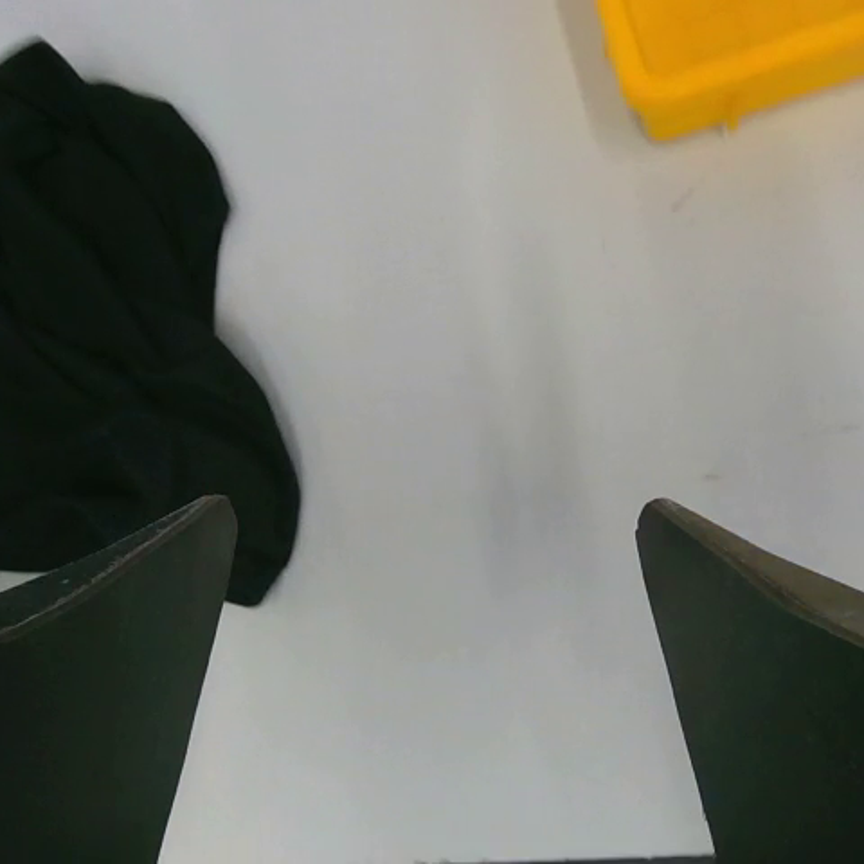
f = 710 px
**Question:** Would moving the gripper 40 centimetres in its pointing direction leave it still before the yellow tray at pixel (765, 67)? Yes or no?
**Answer:** no

**Question:** What's the approach distance from the fingertips to the cloth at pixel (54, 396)?
**Answer:** 18 centimetres

**Question:** Give the horizontal offset in the image from the fingertips to the cloth.
**Answer:** left: 21 centimetres

**Question:** If you want to line up with the yellow tray, is it a left or a right move?
**Answer:** right

